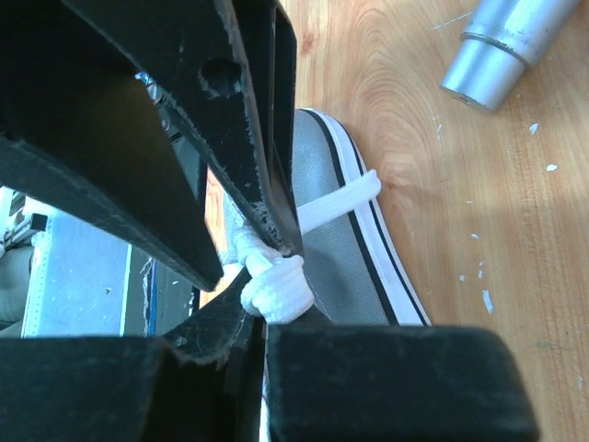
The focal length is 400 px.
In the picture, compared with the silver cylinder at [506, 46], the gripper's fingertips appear lower.
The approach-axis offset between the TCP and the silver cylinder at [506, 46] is 58 mm.
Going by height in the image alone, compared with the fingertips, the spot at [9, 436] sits lower.
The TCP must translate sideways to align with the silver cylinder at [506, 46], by 86 mm to the right.
